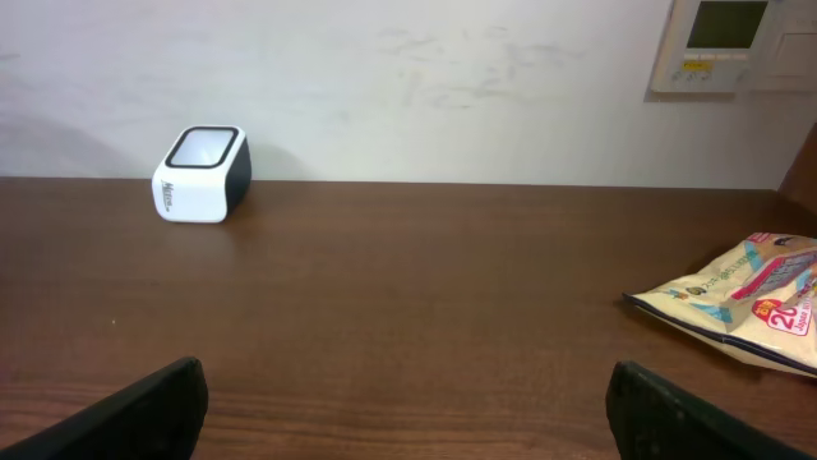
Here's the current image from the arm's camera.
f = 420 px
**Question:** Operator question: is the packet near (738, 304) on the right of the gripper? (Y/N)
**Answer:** Y.

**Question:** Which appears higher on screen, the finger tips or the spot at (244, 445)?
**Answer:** The finger tips.

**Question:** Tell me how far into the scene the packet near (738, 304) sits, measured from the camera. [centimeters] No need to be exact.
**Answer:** About 34 cm.

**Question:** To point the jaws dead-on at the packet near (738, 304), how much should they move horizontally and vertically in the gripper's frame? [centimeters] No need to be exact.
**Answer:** Right: 27 cm; down: 13 cm.

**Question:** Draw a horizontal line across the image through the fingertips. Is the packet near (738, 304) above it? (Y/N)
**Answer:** Y.

